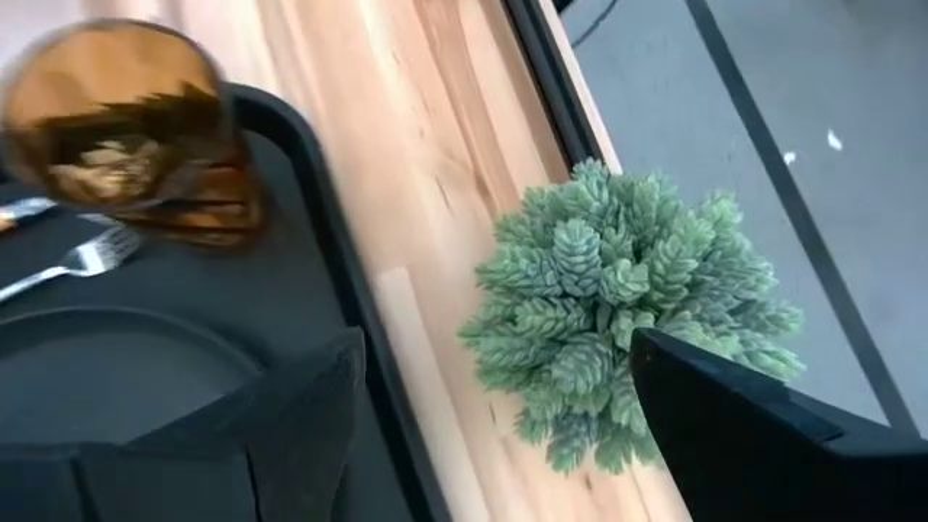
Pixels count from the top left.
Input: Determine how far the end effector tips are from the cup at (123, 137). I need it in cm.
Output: approx 20.5 centimeters
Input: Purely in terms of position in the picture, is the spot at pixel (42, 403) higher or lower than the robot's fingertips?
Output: Lower
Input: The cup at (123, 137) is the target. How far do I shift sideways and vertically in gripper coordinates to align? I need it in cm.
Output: 16.2 centimeters left, 3.6 centimeters up
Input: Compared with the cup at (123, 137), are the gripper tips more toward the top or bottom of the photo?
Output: Bottom
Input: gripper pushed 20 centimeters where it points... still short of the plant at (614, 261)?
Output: No
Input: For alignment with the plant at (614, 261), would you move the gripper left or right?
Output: Right!
